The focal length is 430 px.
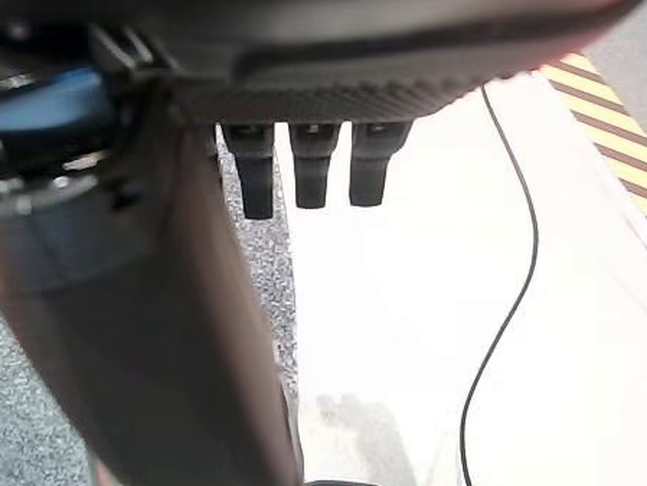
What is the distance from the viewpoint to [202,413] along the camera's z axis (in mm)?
66

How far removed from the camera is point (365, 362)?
0.577 metres

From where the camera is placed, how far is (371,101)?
64mm

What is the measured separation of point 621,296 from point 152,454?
2.401 ft

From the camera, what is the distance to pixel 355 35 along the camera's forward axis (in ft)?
0.155

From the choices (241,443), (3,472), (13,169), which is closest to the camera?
(13,169)

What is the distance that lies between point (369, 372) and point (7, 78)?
56.8cm

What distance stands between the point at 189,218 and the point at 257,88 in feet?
0.061

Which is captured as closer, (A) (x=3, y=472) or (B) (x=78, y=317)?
(B) (x=78, y=317)

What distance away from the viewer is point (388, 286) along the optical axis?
2.034 ft

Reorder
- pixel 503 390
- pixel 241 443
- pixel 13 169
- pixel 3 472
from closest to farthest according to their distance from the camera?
pixel 13 169 → pixel 241 443 → pixel 3 472 → pixel 503 390

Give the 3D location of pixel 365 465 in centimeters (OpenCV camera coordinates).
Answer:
(4.8, 26.4, 52.9)

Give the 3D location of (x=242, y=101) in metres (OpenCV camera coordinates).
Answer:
(-0.011, -0.019, 0.058)

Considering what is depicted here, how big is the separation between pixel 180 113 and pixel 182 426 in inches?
1.83

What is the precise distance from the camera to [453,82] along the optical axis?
2.35 inches

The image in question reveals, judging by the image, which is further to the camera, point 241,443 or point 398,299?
point 398,299

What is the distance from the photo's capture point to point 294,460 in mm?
94

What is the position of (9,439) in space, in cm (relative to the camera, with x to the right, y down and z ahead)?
(-33.3, 20.8, 42.4)

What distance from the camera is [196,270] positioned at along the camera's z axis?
0.057 meters

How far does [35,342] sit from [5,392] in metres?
0.526

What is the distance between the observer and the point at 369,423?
0.549 meters

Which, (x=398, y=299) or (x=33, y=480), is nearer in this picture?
(x=33, y=480)

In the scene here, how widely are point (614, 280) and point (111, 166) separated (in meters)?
0.753
